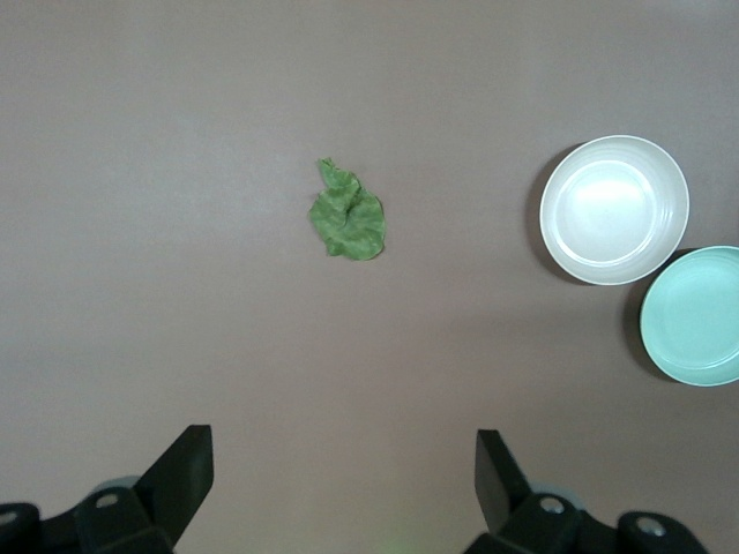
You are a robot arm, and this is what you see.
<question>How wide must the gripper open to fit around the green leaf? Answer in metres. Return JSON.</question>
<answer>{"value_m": 0.097}</answer>
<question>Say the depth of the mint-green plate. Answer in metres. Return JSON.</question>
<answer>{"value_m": 0.627}</answer>
